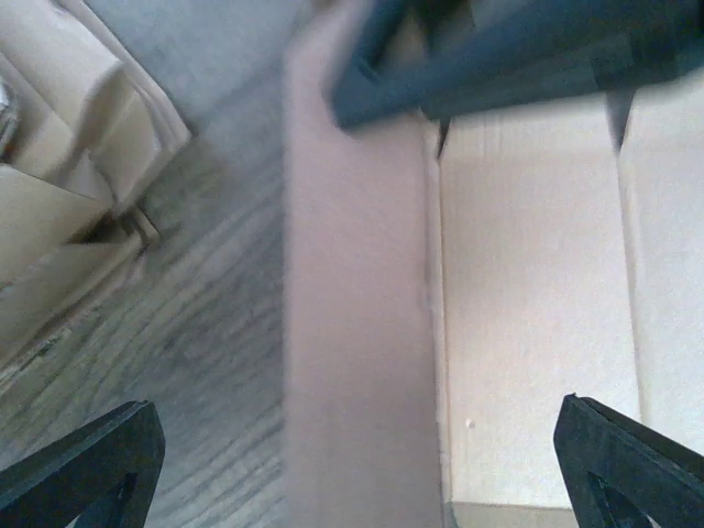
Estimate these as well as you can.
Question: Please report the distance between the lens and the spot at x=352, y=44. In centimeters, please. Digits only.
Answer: 11.0

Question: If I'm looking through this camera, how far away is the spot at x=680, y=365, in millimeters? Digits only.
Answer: 199

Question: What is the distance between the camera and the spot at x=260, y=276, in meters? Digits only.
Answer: 0.243

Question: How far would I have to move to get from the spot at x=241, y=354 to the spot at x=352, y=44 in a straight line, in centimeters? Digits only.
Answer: 17.7

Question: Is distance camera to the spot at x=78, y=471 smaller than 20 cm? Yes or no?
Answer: yes

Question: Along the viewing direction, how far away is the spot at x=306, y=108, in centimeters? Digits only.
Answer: 13.1

